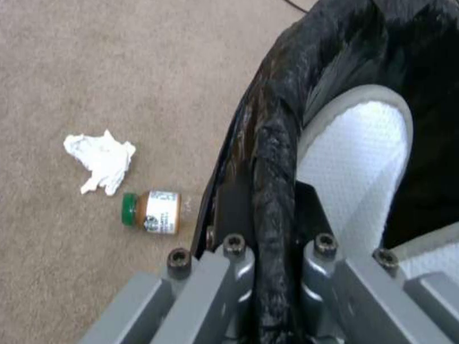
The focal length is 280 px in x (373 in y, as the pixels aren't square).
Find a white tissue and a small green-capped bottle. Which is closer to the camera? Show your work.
White tissue: pixel (101, 158), depth ≈ 48.8 cm
Small green-capped bottle: pixel (152, 210), depth ≈ 43.9 cm
Comparison: 43.9 < 48.8
Closer: small green-capped bottle
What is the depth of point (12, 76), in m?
0.557
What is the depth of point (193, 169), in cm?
55.0
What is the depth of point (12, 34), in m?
0.612
